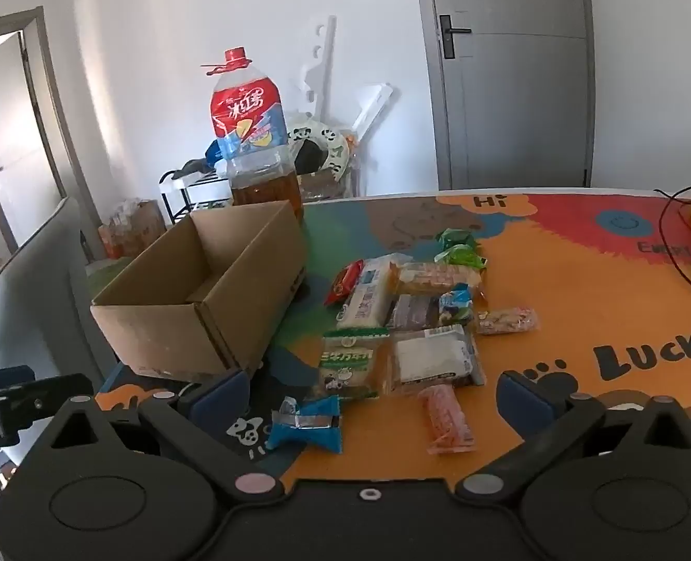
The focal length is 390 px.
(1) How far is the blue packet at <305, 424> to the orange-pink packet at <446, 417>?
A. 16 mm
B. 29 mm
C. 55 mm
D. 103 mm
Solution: D
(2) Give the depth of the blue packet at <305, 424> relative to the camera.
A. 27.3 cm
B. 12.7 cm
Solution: A
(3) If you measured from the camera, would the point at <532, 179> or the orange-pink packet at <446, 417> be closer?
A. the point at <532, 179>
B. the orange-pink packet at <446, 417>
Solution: B
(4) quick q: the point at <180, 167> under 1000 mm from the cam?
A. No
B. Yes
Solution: A
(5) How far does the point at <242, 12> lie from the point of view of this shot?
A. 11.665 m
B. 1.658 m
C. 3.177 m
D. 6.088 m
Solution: B
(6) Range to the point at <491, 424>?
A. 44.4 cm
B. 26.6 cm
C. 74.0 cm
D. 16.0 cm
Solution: B
